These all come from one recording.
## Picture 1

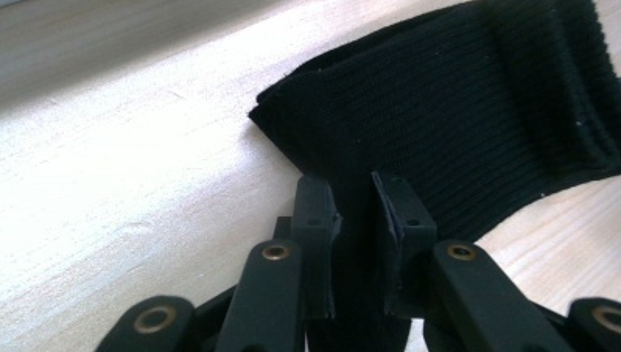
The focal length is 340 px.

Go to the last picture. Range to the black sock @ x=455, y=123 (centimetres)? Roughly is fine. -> 10
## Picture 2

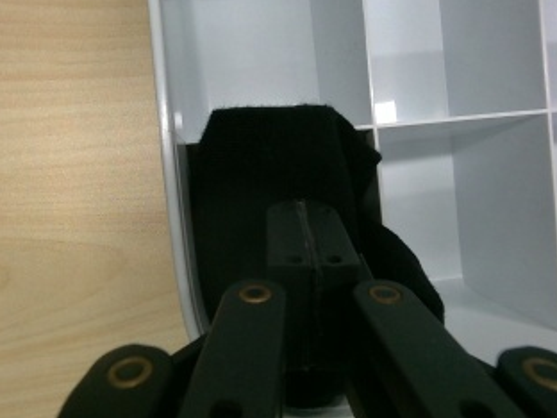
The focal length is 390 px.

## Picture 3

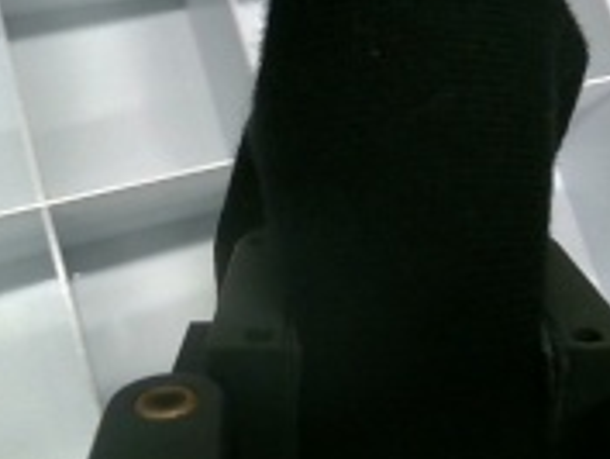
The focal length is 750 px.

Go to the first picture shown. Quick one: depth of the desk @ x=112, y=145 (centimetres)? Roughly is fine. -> 10
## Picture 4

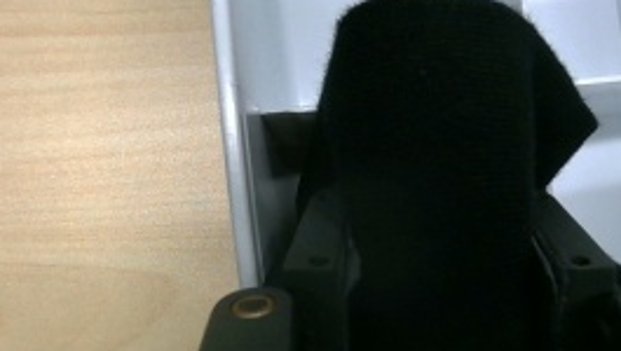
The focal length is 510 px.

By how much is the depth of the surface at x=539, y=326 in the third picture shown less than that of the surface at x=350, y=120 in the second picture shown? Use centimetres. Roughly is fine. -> 6
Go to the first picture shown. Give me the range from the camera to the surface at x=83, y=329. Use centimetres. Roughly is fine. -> 10
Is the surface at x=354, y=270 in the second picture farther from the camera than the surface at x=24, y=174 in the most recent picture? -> No
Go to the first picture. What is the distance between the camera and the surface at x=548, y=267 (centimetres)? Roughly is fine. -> 14
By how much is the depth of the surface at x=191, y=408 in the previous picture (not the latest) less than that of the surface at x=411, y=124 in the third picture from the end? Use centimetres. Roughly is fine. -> 5
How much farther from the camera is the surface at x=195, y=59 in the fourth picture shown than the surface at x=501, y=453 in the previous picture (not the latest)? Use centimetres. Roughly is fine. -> 9
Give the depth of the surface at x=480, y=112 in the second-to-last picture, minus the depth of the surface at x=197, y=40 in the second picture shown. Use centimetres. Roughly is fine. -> -9
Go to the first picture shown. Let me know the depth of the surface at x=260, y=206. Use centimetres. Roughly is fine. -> 11
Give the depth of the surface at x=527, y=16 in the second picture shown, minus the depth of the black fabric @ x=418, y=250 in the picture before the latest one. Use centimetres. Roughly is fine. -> 6
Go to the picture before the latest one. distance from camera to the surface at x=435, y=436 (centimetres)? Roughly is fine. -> 7
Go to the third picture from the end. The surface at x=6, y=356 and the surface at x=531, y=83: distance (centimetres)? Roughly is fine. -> 23
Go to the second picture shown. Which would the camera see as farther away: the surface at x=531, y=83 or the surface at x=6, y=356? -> surface at x=6, y=356
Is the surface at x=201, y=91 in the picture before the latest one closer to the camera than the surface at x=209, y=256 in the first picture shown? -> No
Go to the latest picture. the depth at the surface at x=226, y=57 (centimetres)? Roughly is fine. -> 8
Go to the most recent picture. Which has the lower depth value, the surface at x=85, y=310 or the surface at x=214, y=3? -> surface at x=214, y=3
